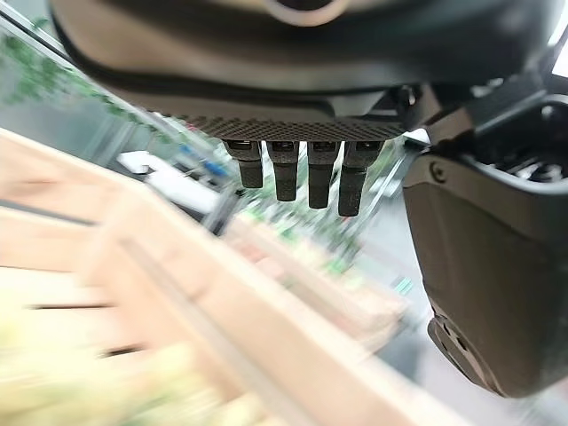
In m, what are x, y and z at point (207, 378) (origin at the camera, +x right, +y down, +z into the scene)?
(-0.078, 0.134, 0.232)

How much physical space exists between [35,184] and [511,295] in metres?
0.39

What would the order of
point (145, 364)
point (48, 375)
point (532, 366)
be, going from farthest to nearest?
point (145, 364) > point (48, 375) > point (532, 366)

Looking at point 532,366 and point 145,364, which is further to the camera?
point 145,364

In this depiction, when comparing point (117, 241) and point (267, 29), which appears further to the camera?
point (117, 241)

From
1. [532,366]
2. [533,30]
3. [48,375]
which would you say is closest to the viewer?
[533,30]

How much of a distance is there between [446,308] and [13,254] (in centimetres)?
40.2

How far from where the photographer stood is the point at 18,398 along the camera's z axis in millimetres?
138

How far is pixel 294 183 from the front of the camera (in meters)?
0.15

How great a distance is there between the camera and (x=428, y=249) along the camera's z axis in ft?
0.26

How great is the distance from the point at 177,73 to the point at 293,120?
0.96 inches

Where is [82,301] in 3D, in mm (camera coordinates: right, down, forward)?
(-240, 87, 299)

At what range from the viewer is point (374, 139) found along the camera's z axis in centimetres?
7.0

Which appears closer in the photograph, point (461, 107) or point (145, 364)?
point (461, 107)

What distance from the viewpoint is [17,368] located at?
0.493 ft

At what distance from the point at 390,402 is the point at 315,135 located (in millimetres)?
173

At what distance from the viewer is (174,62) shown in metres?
0.05

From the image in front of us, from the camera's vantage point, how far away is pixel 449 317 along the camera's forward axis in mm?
85

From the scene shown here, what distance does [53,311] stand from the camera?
10.48 inches

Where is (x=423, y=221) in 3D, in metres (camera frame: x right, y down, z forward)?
(0.035, -0.001, 0.074)

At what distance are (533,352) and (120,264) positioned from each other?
1.230ft

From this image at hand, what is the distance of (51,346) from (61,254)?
173 mm

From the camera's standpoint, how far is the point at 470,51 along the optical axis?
0.141ft
